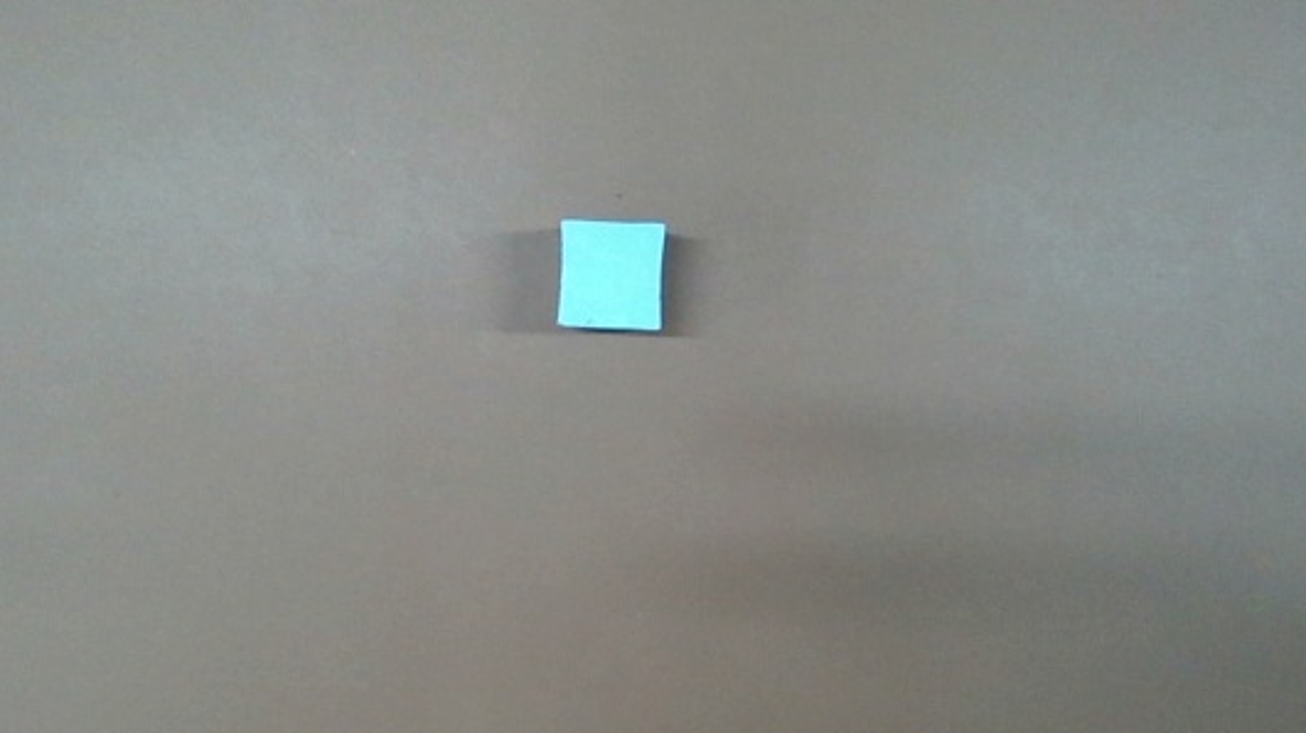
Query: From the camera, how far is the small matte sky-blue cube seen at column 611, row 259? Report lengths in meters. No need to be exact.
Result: About 0.55 m.
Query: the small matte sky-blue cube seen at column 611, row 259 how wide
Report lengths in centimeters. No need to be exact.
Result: About 6 cm.
